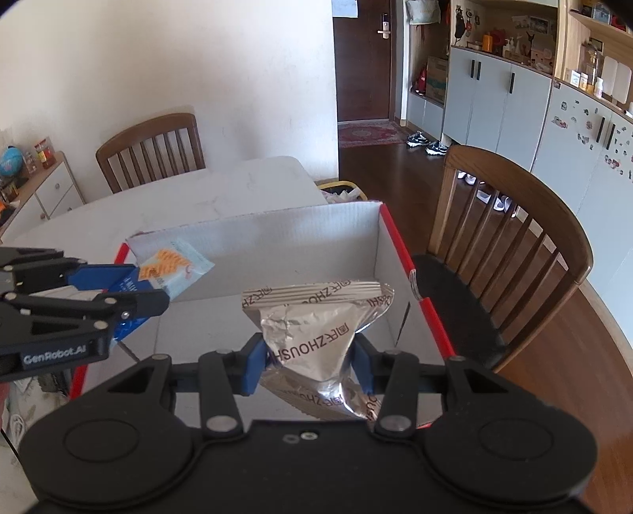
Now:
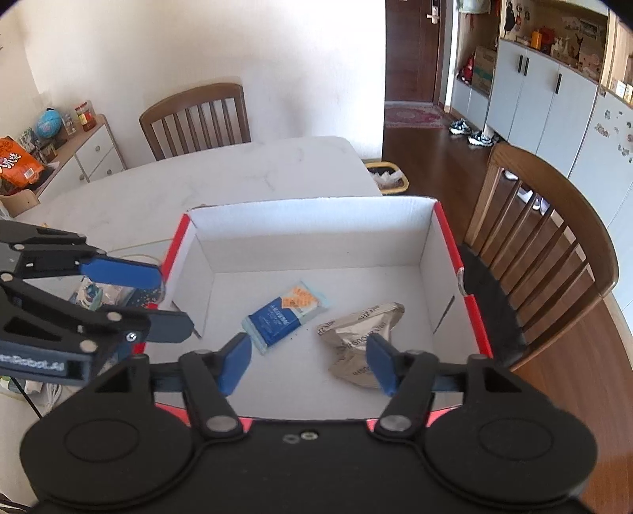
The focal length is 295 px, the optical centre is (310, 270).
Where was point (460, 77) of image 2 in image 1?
[414, 90]
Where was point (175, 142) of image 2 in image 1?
[132, 176]
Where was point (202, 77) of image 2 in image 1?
[156, 108]
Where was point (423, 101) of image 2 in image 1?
[379, 117]
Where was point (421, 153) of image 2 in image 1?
[380, 170]
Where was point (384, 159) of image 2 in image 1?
[341, 178]
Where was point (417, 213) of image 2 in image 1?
[363, 219]
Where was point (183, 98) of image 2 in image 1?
[138, 131]
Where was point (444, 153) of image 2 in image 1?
[402, 167]
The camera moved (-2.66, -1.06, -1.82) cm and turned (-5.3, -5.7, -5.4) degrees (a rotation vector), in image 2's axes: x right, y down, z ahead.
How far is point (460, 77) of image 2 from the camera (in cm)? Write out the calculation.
In image 1: (414, 90)
Lens distortion: too large to triangulate
Depth: about 206.8 cm
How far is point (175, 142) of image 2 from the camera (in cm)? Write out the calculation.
In image 1: (132, 176)
Lens distortion: too large to triangulate
Depth: about 111.1 cm
